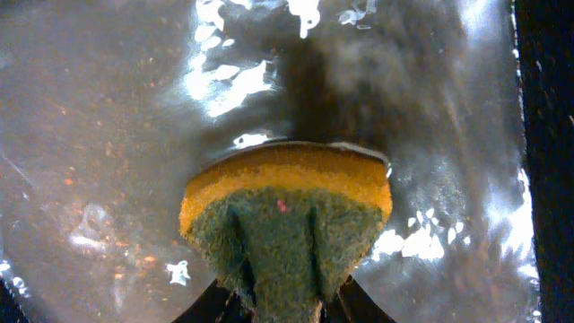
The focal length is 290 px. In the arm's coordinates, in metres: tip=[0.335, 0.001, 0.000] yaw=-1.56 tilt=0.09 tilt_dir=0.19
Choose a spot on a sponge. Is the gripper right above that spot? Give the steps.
Sponge: pixel (285, 207)
Where the gripper would land: (283, 263)
Gap right in the image ≈ 0.000 m
Gap up in the image ≈ 0.033 m
Image right, in the arm's axes = (cos(yaw), sin(yaw)) = (cos(-1.56), sin(-1.56)) = (0.011, -1.000)
Image up, in the arm's axes = (-sin(yaw), cos(yaw)) = (1.000, 0.011)
Move = gap right * image right + gap up * image up = 0.000 * (0.011, -1.000) + 0.033 * (1.000, 0.011) = (0.033, 0.000) m
Goal = tip + move = (0.335, 0.001) + (0.033, 0.000) = (0.368, 0.001) m
Length of the move = sqrt(0.033^2 + 0.000^2) = 0.033 m
Lined up (within 0.02 m)? 0.033 >= 0.02, so no
